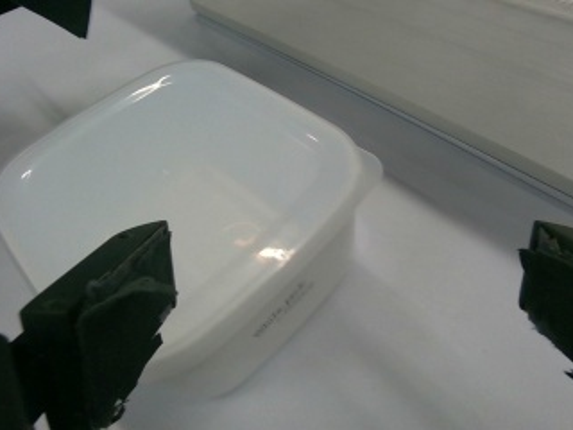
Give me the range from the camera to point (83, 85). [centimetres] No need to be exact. Approx. 30 centimetres
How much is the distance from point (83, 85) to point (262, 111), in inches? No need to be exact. Approx. 8 inches
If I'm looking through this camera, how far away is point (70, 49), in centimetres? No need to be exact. Approx. 34 centimetres
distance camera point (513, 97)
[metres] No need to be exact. Approx. 0.21 metres
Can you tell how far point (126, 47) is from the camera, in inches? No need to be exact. Approx. 13 inches
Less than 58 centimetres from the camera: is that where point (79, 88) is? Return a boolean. True
